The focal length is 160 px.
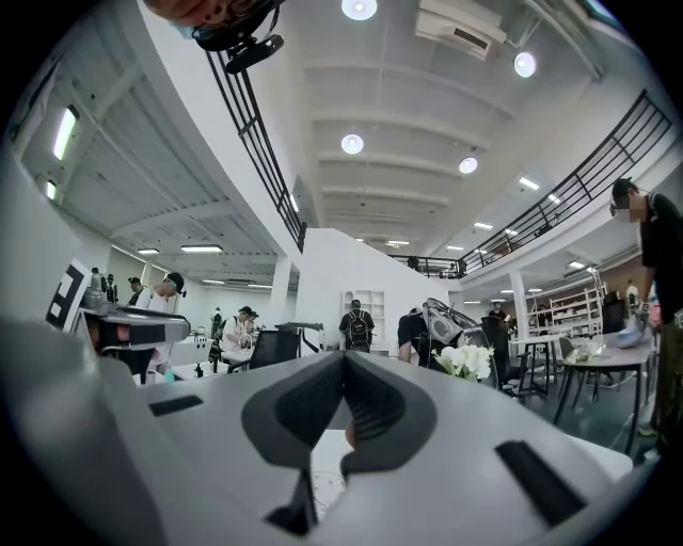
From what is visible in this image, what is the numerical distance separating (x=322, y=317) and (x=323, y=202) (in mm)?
5493

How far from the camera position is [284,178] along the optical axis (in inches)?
134.29

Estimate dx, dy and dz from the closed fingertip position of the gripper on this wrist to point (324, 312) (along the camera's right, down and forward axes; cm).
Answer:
(-48.0, 92.8, 372.6)

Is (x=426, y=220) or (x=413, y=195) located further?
(x=426, y=220)

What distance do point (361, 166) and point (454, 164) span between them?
3519mm

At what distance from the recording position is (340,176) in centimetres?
583.1

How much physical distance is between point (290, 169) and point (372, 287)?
376.3 centimetres

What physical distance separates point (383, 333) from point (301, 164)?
487.9cm

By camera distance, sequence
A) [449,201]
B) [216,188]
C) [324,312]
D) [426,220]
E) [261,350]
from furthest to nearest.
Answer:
[426,220] → [449,201] → [324,312] → [216,188] → [261,350]

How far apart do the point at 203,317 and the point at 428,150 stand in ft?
35.64

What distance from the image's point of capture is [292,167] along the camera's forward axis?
3.83 m

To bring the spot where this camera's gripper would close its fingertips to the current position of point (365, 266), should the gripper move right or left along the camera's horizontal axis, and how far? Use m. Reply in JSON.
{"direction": "right", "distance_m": 0.547}

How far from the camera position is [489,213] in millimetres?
5606

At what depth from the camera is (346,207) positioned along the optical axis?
24.225 feet

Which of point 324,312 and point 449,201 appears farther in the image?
point 449,201

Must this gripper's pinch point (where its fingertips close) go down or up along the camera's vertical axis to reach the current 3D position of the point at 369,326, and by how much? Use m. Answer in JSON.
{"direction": "down", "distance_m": 0.990}

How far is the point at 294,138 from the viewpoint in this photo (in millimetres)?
3117

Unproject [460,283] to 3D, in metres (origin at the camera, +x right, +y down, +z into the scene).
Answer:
(4.766, 0.432, 5.837)

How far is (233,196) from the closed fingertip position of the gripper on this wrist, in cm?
220.2

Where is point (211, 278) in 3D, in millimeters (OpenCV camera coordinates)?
(-5455, 254, 5515)

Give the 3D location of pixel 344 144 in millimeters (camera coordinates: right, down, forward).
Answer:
(-22, -3205, 3408)

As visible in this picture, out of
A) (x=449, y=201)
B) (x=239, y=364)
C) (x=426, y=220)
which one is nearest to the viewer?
(x=239, y=364)

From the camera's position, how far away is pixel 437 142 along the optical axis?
157.45 inches

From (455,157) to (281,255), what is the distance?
6559mm

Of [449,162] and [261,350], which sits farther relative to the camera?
[449,162]

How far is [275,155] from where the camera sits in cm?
280.6

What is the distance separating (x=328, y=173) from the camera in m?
5.70
